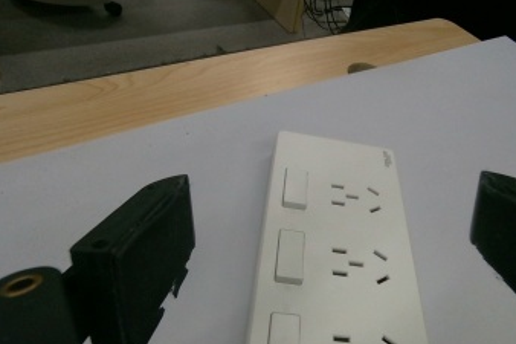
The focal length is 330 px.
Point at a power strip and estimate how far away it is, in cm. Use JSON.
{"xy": [336, 303], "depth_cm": 16.0}
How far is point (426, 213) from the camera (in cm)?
23.9
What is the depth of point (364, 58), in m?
0.406
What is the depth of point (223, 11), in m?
1.684
